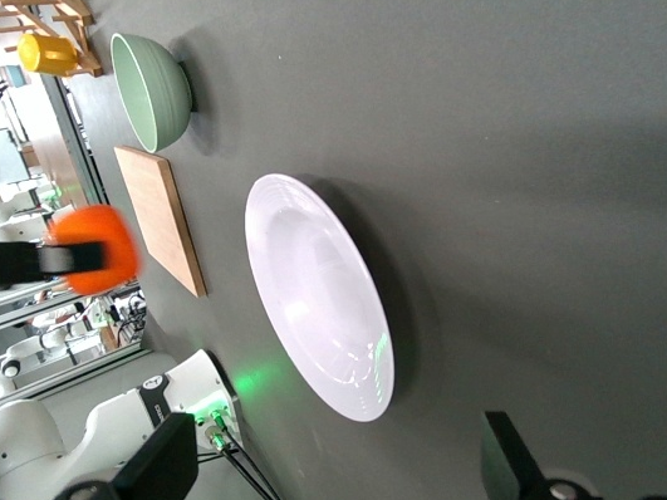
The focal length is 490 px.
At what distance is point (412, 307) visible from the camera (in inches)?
13.66

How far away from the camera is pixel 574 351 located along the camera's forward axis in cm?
24.1

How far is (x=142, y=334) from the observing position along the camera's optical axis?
163.5cm

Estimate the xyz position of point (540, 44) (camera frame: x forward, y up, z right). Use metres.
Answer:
(0.206, 0.089, 0.090)

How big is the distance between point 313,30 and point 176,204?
0.511 m

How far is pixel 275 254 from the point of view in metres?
0.468

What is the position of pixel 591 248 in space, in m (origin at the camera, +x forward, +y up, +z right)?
(0.216, 0.001, 0.118)

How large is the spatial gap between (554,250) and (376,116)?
143 millimetres

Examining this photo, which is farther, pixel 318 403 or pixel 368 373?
pixel 318 403

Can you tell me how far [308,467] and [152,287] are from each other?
0.764 metres

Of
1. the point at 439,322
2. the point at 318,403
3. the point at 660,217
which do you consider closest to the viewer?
the point at 660,217

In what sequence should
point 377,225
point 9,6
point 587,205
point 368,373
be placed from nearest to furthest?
point 587,205
point 377,225
point 368,373
point 9,6

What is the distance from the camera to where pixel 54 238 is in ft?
1.309

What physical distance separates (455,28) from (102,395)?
4.637ft

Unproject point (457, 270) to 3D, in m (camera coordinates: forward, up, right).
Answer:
(0.295, -0.013, 0.077)

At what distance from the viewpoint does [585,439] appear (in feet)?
0.829

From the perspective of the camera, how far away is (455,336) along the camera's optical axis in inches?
12.47

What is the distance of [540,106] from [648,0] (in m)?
0.057

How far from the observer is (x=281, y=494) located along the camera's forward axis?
0.889 metres

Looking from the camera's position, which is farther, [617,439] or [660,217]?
[617,439]

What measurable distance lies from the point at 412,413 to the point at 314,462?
12.68 inches

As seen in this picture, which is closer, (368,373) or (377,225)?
(377,225)

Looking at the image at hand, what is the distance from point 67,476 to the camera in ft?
2.781
